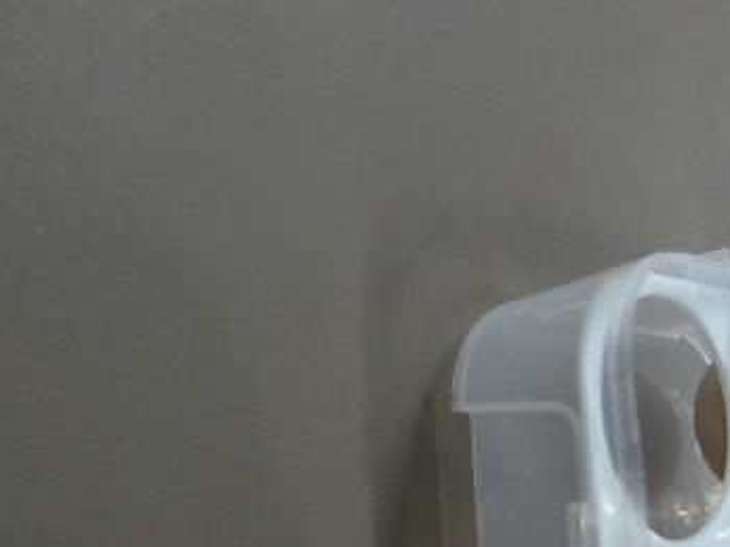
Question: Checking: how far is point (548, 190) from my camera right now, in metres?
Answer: 0.219

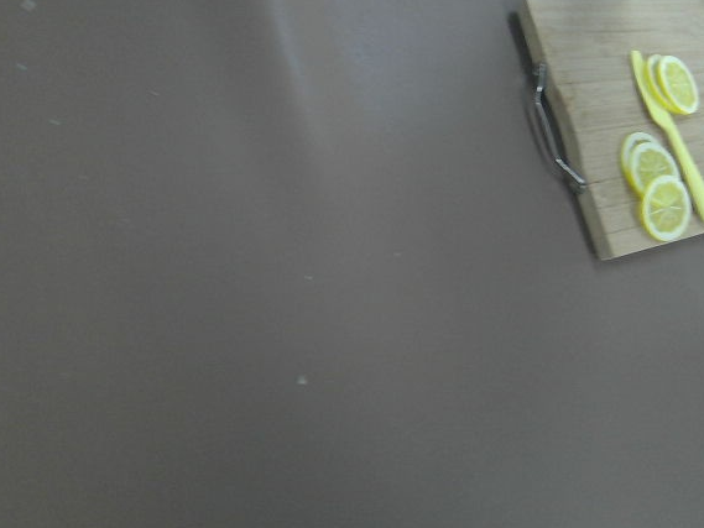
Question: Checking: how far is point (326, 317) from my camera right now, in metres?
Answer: 0.388

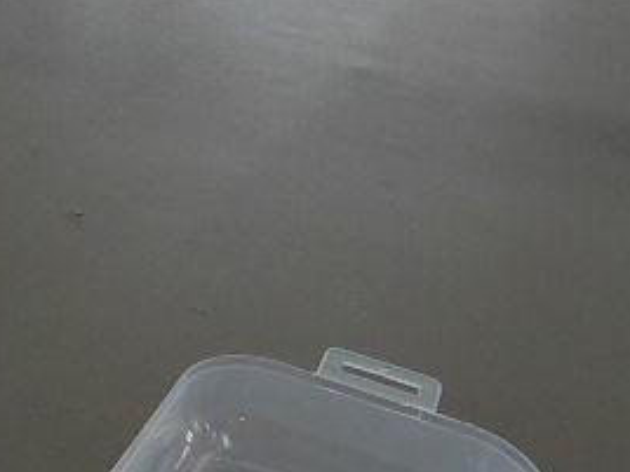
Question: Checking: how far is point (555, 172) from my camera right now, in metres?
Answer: 0.542

